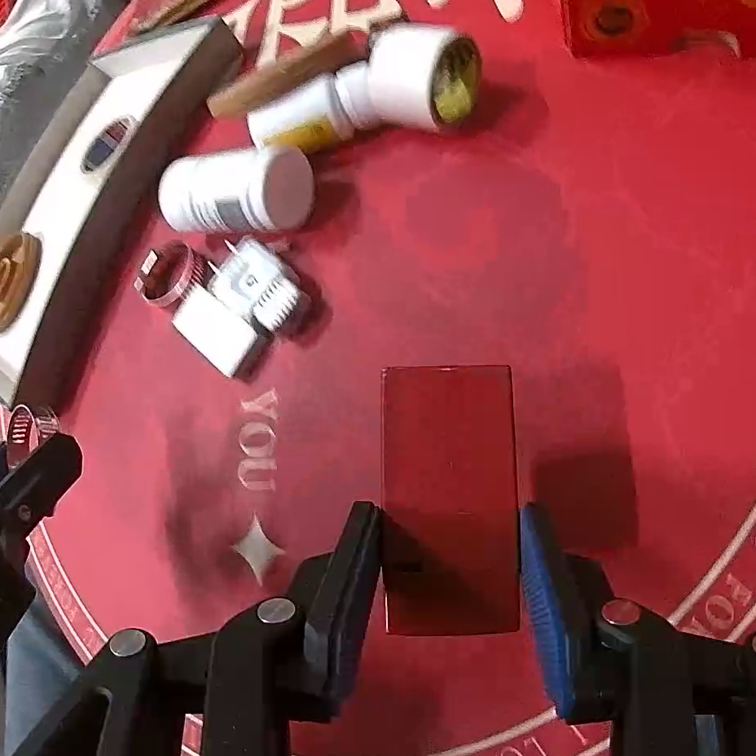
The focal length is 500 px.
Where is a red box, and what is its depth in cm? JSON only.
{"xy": [446, 420], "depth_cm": 11.8}
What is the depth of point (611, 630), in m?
0.069
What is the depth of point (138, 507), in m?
0.204
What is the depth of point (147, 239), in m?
0.244
